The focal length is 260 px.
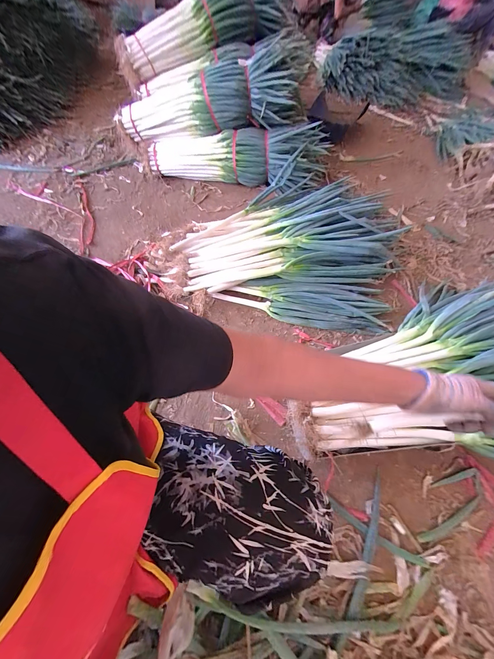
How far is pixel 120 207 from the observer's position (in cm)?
130.5

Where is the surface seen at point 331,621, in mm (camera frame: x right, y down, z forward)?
(177, 611, 535)

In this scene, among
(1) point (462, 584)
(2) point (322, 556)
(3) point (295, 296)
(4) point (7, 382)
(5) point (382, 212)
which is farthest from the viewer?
(5) point (382, 212)

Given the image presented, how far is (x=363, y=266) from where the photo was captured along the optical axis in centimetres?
97.2

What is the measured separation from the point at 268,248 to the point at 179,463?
0.822 metres

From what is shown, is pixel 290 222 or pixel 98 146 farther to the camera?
pixel 98 146

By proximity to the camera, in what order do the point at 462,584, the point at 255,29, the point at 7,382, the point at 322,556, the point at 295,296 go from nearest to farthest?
the point at 7,382 → the point at 322,556 → the point at 462,584 → the point at 295,296 → the point at 255,29

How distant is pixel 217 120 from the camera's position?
1275 mm

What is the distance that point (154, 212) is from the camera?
4.329 ft

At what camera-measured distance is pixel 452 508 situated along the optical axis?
0.667 m

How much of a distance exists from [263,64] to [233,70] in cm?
15.1

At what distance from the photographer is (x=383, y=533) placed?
2.074 ft

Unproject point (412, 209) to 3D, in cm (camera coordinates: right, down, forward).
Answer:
(89.8, -64.8, 138.7)

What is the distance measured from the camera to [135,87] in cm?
147.2

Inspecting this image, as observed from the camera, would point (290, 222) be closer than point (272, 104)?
Yes

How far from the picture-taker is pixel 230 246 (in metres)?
1.032

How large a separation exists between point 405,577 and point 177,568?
1.922ft

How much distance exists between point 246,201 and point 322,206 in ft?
1.432

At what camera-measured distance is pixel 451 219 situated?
134.6cm

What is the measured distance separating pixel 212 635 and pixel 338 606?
0.274 m

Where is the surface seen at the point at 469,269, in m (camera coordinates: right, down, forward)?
(1.000, -0.272, 1.150)

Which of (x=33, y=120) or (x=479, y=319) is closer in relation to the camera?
(x=479, y=319)

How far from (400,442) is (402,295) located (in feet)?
2.104
